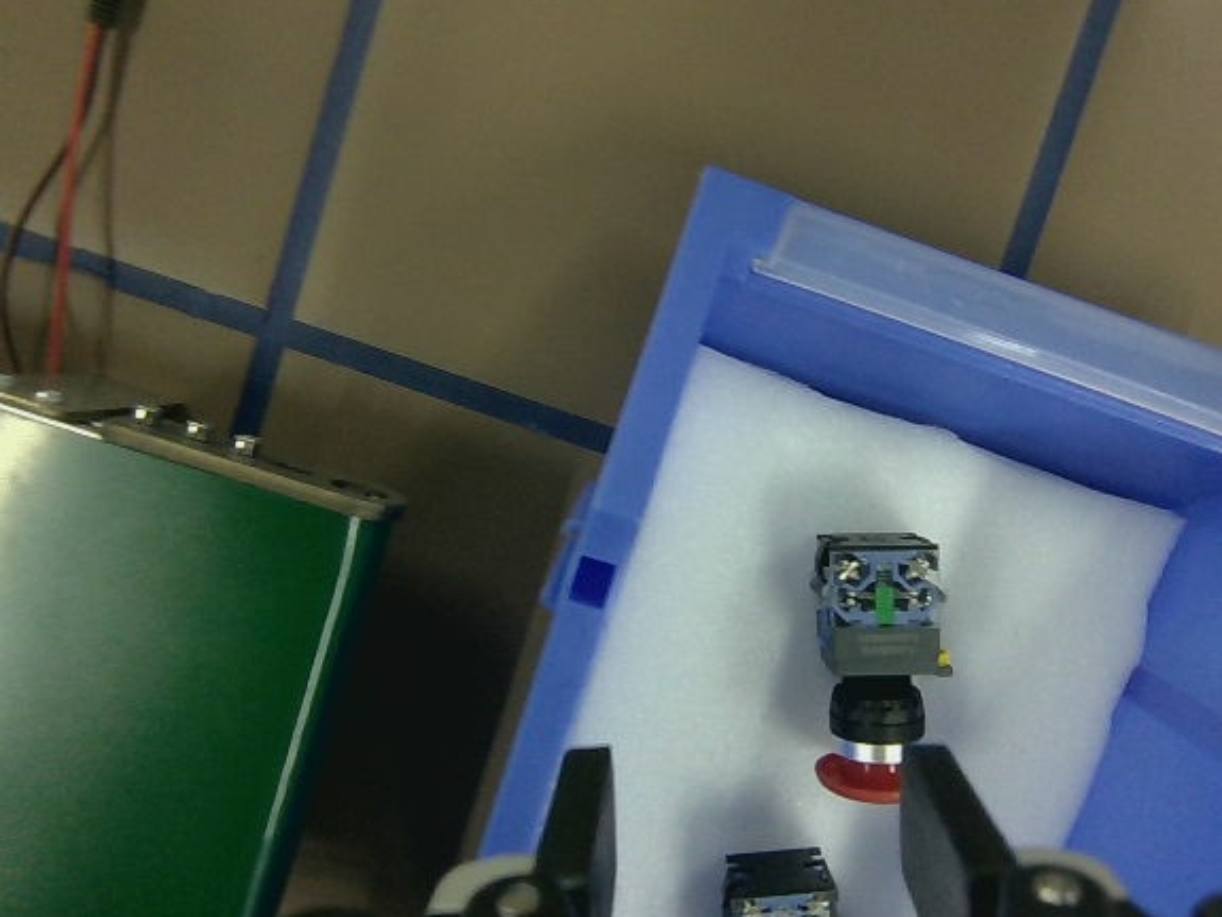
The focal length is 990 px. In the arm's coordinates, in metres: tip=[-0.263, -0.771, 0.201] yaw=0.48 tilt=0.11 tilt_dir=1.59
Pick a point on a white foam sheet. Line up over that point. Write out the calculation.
White foam sheet: pixel (709, 684)
Where the gripper would land: (698, 612)
Offset right in the picture: about 0.003 m
Offset up in the picture: about -0.024 m
Picture right, in the arm's axes = (cos(yaw), sin(yaw)) = (cos(0.48), sin(0.48)) = (0.887, 0.462)
Picture up, in the arm's axes = (-sin(yaw), cos(yaw)) = (-0.462, 0.887)
Move = offset right * picture right + offset up * picture up = 0.003 * (0.887, 0.462) + (-0.024) * (-0.462, 0.887) = (0.014, -0.020) m
Goal = tip + move = (-0.263, -0.771) + (0.014, -0.020) = (-0.249, -0.791) m
Length of the move = sqrt(0.014^2 + (-0.020)^2) = 0.024 m
Lined up already (within 0.02 m)? 0.024 >= 0.02, so no
